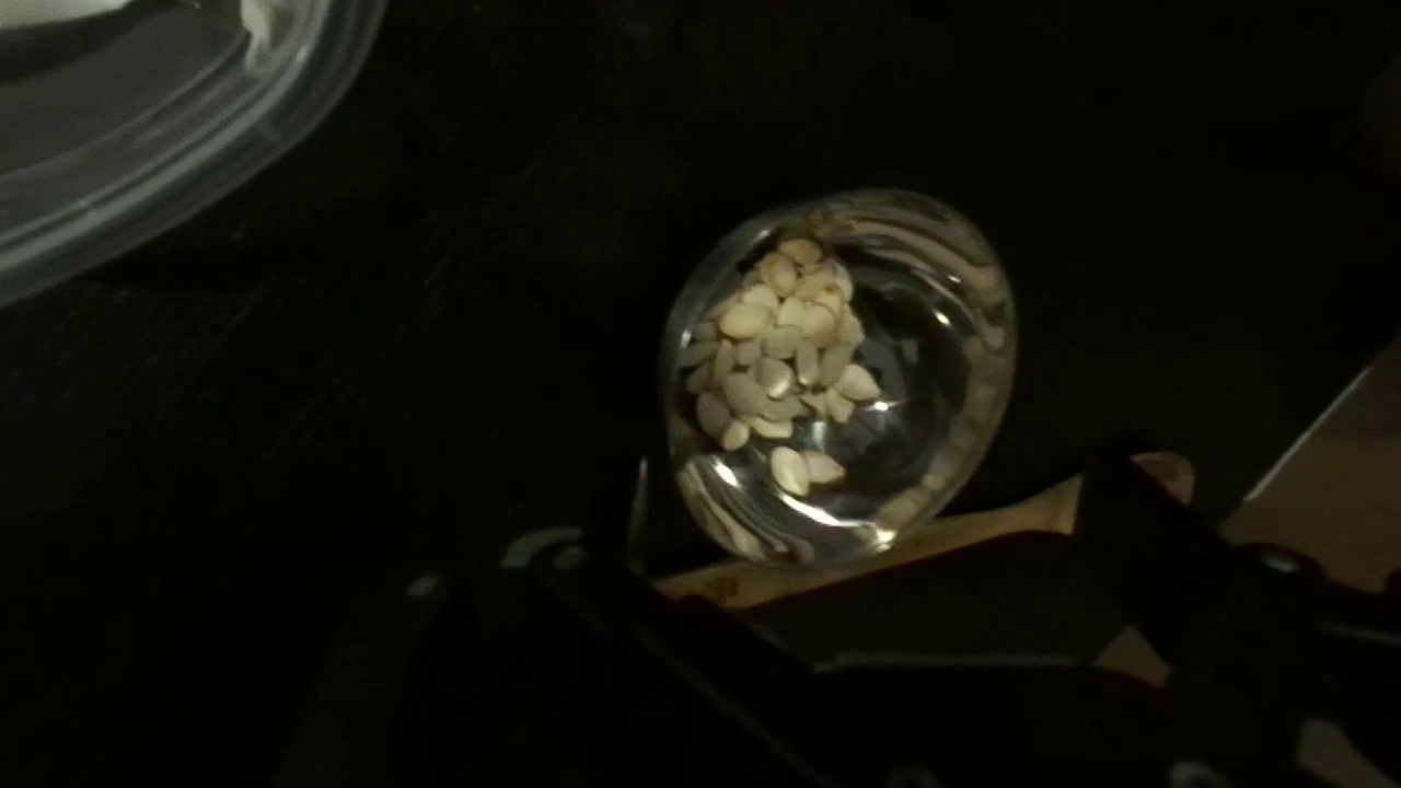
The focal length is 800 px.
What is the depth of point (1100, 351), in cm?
36.1
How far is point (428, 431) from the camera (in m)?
0.256
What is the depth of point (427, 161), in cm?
22.7
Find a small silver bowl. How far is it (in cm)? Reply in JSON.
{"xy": [926, 404], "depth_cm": 27.4}
